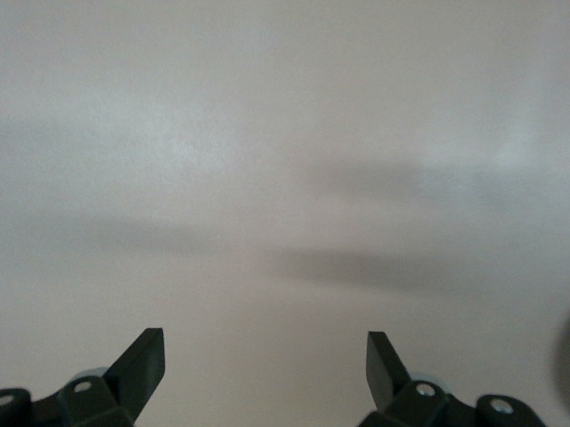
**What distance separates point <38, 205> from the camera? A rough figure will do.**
33 centimeters

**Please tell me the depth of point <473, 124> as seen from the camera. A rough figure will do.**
30 centimeters

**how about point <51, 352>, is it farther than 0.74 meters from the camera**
No

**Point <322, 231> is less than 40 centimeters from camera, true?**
Yes

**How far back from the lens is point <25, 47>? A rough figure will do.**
30 centimeters

